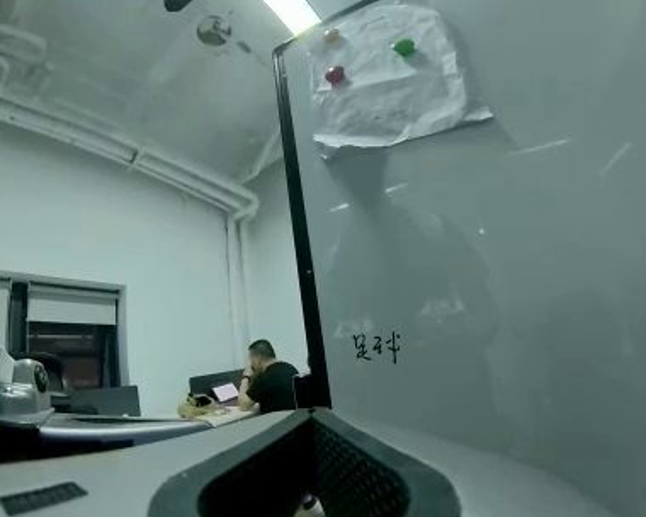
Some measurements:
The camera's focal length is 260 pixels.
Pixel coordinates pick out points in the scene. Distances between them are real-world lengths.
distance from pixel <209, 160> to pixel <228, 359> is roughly 2.18 m
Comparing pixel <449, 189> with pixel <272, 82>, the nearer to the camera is pixel <449, 189>.
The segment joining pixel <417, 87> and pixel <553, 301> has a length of 0.27 m.
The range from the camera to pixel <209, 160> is 2.74 m.
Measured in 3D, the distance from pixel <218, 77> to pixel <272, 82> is 0.49 m.
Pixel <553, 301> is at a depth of 0.18 m.
